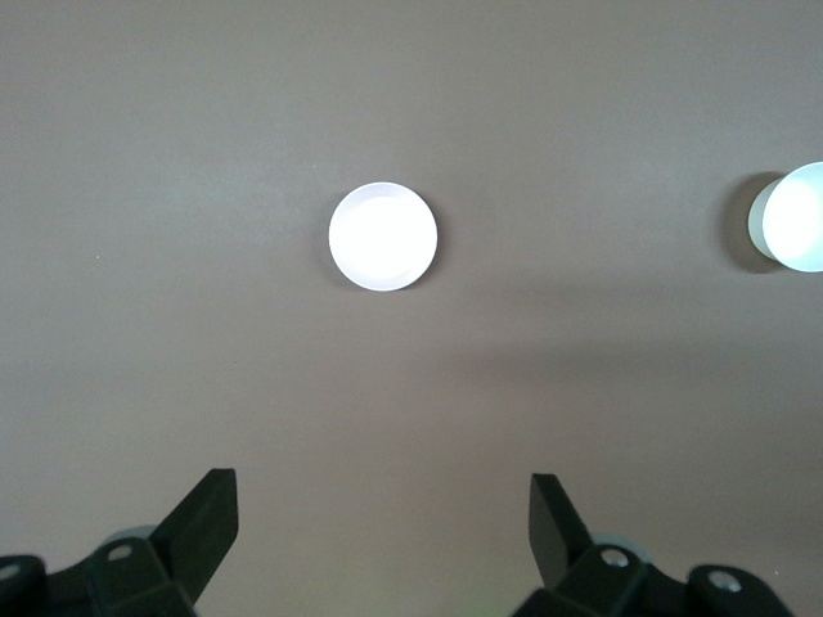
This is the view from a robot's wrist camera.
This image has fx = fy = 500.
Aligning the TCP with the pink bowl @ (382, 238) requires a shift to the left.
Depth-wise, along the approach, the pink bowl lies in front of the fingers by 0.43 meters.
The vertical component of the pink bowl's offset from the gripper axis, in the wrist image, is 0.11 meters up.
